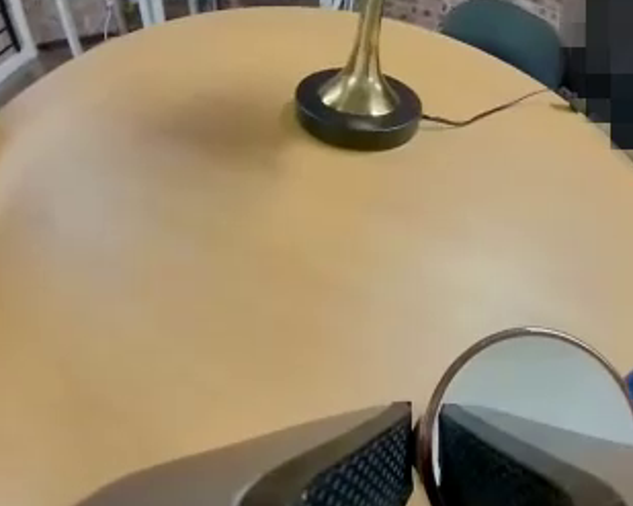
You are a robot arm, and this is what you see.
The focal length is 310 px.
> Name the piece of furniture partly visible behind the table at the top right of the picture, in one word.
chair
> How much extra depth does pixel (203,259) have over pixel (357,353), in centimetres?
4.1 centimetres
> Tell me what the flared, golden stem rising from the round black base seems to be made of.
It seems to be made of brass or a similar gold-coloured metal.
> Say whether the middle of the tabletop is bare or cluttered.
bare
